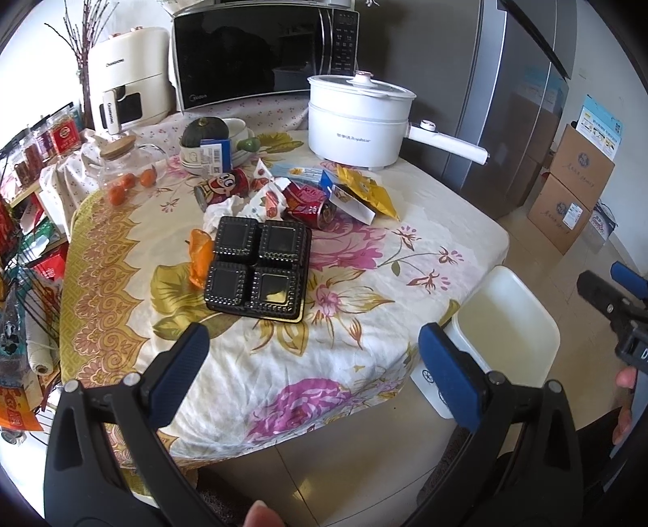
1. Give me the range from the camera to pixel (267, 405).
207 millimeters.
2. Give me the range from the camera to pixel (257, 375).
223 millimeters.
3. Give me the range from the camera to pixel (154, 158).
502 millimeters.
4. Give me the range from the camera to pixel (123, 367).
203 millimeters.
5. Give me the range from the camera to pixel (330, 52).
467 millimeters.
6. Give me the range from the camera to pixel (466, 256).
339 millimeters.
